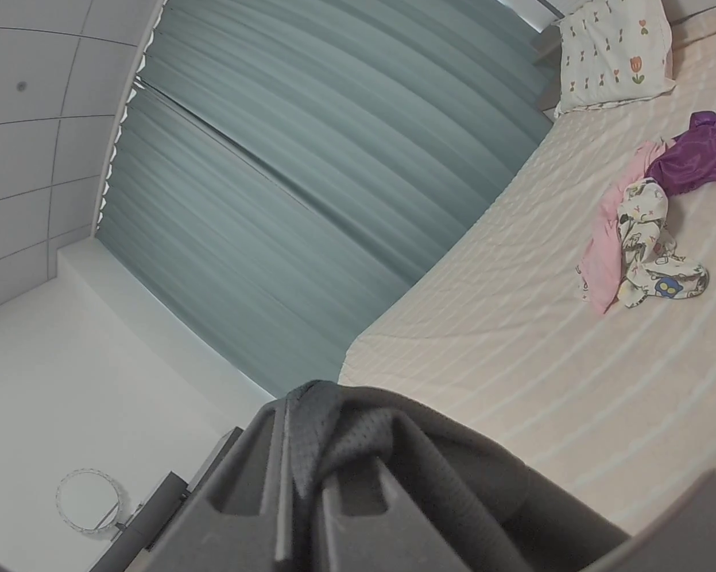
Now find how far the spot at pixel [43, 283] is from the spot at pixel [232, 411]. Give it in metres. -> ~2.326 m
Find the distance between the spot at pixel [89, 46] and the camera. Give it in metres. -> Depth: 1.010 m.
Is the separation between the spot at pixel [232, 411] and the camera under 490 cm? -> Yes
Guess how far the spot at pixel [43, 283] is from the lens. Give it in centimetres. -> 192.6 cm or so.
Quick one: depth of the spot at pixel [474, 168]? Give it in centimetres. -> It's 157.9 cm away.
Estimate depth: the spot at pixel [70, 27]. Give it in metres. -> About 0.796 m from the camera.
